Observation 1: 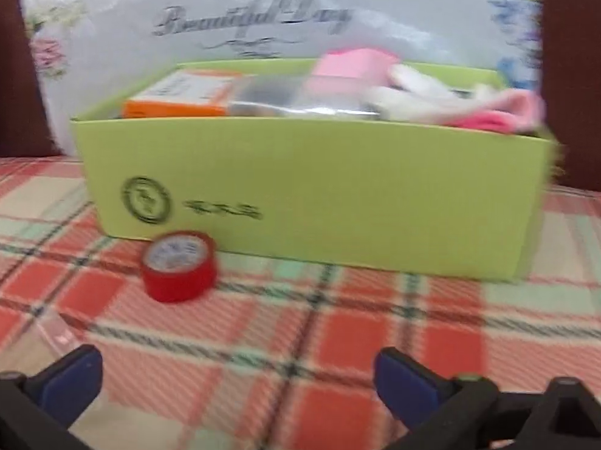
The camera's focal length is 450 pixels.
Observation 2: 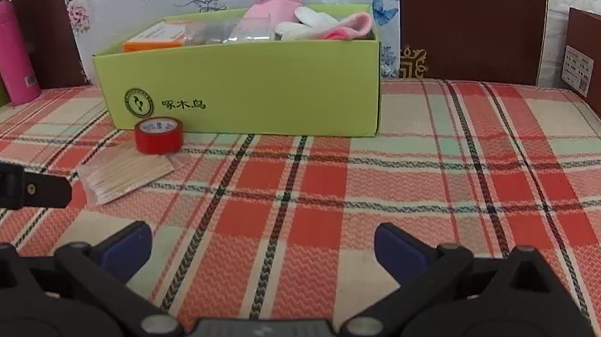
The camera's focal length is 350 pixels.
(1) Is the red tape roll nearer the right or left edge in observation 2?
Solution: left
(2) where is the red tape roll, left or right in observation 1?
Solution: left
